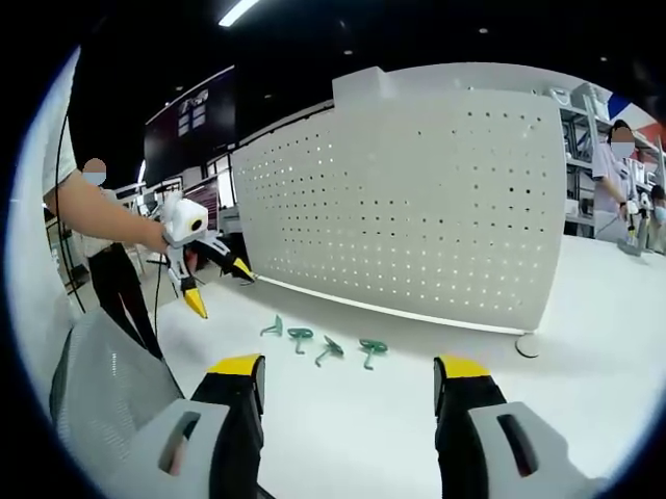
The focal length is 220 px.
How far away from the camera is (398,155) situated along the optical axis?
295 mm

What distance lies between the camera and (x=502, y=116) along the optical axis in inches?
7.50

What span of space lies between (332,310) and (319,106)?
3.926m

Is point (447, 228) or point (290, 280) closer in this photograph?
point (447, 228)

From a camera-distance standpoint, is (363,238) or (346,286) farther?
(346,286)

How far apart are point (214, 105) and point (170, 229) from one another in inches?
24.18

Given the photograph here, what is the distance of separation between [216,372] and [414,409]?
228mm

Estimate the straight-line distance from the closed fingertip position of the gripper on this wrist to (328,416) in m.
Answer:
0.160

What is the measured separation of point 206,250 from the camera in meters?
0.337

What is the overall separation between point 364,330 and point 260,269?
0.372m

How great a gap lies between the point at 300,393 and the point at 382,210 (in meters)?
0.296

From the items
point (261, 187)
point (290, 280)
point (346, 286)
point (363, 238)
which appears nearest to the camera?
point (363, 238)

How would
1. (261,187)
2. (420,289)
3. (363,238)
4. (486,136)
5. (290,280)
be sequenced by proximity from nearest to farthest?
(486,136) → (420,289) → (363,238) → (261,187) → (290,280)

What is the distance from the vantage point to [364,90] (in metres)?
2.313

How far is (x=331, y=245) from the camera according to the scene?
1.390 feet

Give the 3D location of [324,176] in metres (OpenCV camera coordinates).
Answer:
(-0.037, -0.143, 0.377)

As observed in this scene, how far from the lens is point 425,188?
0.959 feet

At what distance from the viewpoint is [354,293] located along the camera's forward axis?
43.4cm

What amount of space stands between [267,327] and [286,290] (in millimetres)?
152

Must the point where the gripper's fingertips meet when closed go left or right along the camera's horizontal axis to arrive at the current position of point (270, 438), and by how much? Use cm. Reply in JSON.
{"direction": "left", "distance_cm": 9.7}

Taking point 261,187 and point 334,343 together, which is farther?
point 261,187

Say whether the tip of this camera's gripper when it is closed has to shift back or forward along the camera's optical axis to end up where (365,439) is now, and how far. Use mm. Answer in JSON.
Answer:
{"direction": "forward", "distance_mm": 48}

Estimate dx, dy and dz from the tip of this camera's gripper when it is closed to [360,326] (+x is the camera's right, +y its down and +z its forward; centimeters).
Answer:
(1.6, 7.0, 24.8)

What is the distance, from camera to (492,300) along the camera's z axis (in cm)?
28.5

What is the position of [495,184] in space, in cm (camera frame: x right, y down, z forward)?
(20.1, -9.5, 23.3)

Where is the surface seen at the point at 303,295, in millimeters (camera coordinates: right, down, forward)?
(-97, 93, 503)

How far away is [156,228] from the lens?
10.85 inches
